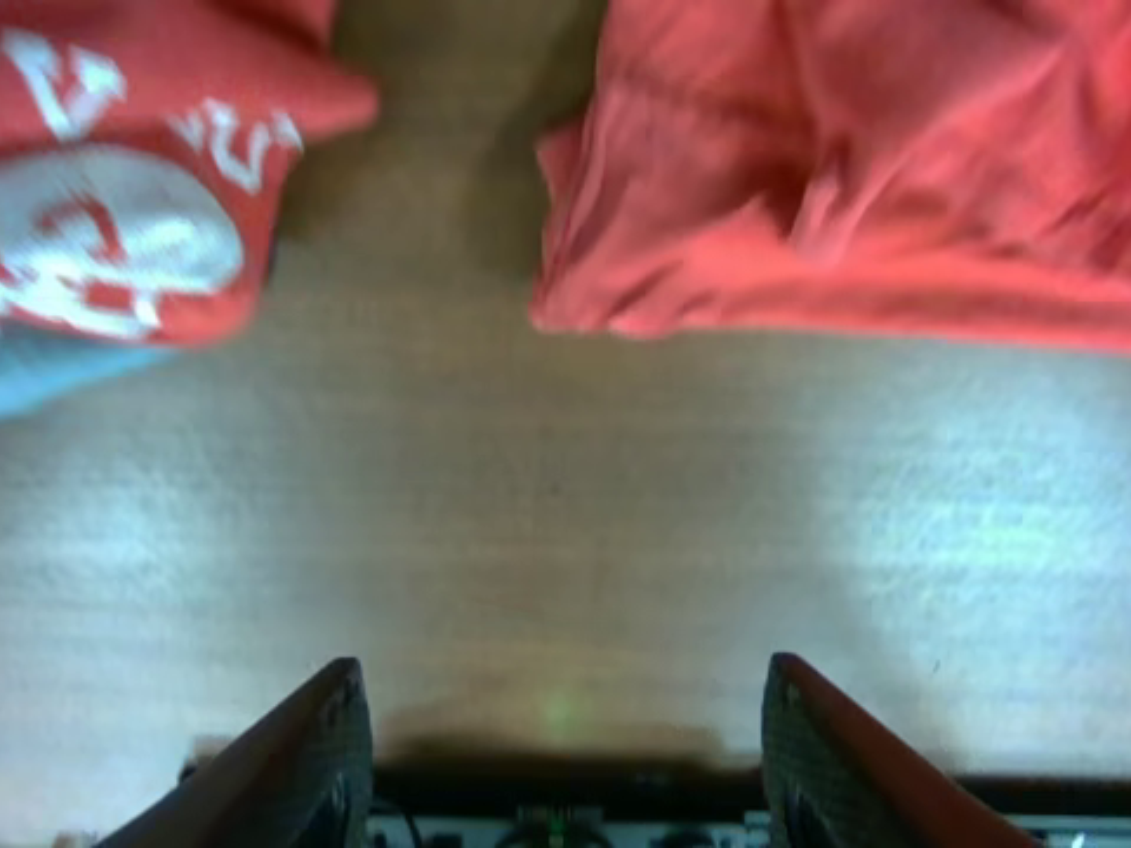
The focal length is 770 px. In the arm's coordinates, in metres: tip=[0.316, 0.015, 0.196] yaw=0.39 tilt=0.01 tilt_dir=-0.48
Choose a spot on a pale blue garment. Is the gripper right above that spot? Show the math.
Pale blue garment: at (38, 363)
Spot straight below the gripper: (568, 283)
Error right in the image ≈ -0.159 m
Error up in the image ≈ -0.014 m
Image right, in the arm's axes = (cos(yaw), sin(yaw)) = (cos(0.39), sin(0.39)) = (0.925, 0.380)
Image up, in the arm's axes = (-sin(yaw), cos(yaw)) = (-0.380, 0.925)
Move = error right × image right + error up × image up = -0.159 × (0.925, 0.380) + (-0.014) × (-0.380, 0.925) = (-0.142, -0.073) m
New position = tip + move = (0.316, 0.015) + (-0.142, -0.073) = (0.174, -0.058) m
Length of the move = √((-0.142)² + (-0.073)²) = 0.160 m
Lined up (within 0.02 m)? 0.160 ≥ 0.02, so no
